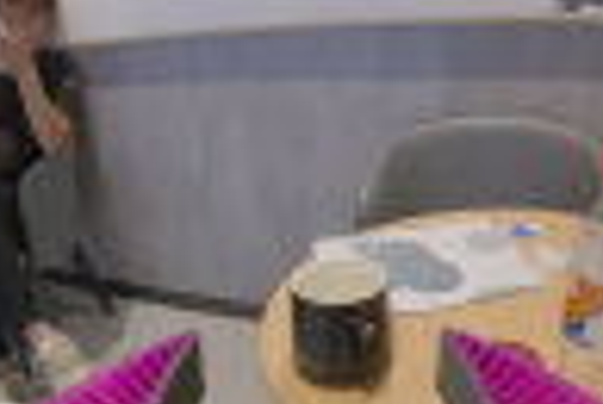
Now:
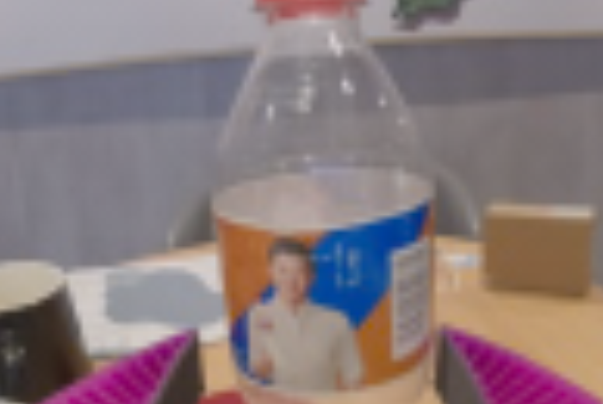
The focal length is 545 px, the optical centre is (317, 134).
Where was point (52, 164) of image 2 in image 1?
[231, 116]
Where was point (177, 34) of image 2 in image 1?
[356, 3]
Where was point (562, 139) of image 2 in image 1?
out of view
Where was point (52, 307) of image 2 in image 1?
[382, 294]
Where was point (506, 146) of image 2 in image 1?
out of view
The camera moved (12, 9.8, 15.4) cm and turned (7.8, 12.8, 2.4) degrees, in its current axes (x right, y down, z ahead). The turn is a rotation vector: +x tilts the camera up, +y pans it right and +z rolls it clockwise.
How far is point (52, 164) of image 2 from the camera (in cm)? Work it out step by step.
In image 1: (231, 116)
Lens distortion: too large to triangulate
Estimated depth ≈ 140.7 cm
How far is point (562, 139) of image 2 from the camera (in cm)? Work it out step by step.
In image 1: out of view, so can't triangulate
Estimated depth ≈ 137.1 cm
